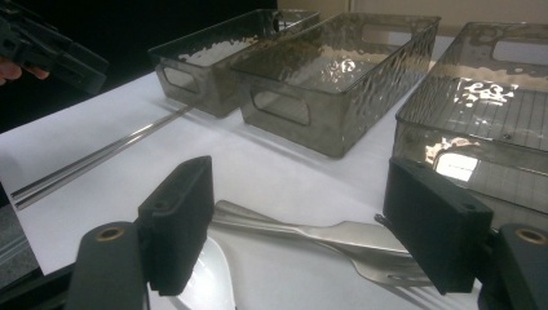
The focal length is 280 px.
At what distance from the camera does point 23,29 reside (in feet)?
0.910

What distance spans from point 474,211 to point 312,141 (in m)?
0.244

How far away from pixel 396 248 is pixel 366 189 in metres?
0.064

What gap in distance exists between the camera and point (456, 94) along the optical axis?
0.365 m

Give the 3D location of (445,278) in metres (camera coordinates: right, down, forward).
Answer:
(0.042, 0.030, 0.067)

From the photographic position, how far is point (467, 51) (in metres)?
0.374

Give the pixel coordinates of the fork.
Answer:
[336,235]

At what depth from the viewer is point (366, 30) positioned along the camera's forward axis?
464 millimetres

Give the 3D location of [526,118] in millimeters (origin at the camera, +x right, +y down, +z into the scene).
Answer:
(281, -41, 310)

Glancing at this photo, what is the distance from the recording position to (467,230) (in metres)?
0.062

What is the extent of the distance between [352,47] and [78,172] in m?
0.456

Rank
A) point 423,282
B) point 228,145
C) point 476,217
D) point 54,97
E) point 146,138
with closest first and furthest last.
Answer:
1. point 476,217
2. point 423,282
3. point 228,145
4. point 146,138
5. point 54,97

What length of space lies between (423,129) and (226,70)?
0.256 meters

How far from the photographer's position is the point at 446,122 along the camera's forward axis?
0.322 m

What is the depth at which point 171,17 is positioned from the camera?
2.345ft

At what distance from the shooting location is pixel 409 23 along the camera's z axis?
1.358 feet

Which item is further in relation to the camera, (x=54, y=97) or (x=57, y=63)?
(x=54, y=97)

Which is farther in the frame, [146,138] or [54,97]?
[54,97]
